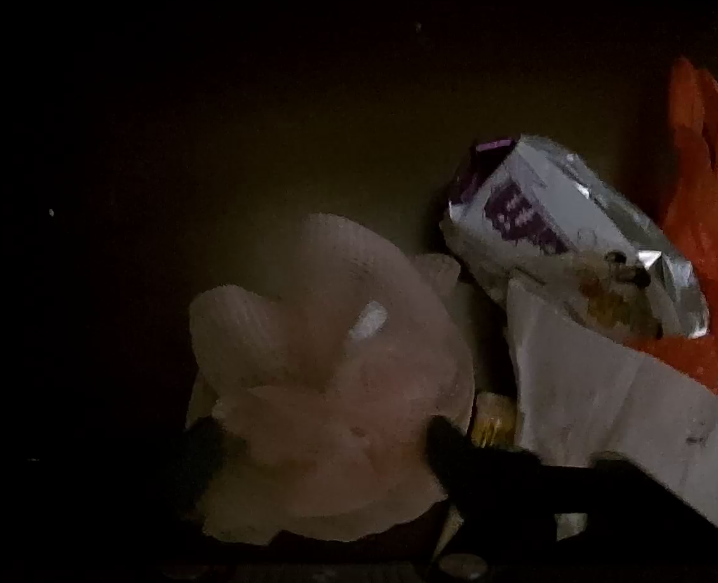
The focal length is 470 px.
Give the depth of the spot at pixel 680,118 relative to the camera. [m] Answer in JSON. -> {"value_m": 0.21}
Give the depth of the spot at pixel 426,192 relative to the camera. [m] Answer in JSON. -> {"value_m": 0.22}
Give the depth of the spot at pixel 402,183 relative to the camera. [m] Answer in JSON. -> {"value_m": 0.22}
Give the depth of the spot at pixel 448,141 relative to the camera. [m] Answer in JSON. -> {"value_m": 0.22}
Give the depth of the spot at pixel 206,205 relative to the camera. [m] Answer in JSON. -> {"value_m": 0.21}
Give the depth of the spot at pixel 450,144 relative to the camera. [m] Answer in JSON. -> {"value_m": 0.22}
